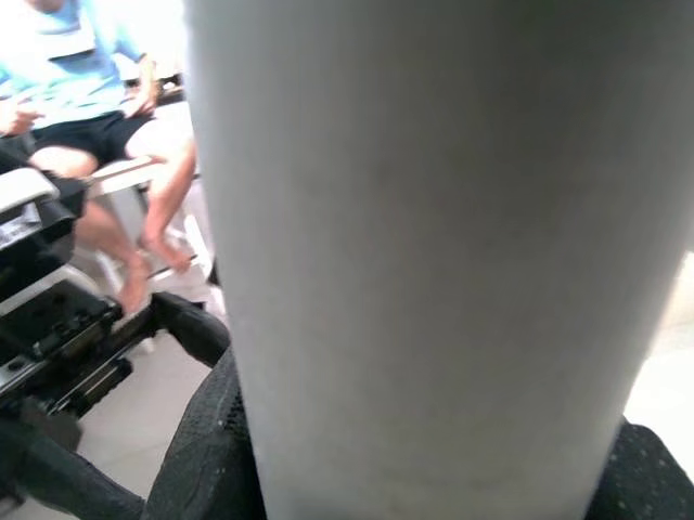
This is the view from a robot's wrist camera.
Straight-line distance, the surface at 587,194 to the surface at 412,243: 18 millimetres.
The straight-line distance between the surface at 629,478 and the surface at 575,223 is 42 millimetres.
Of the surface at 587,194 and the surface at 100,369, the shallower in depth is the surface at 587,194.
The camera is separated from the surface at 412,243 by 46 millimetres.
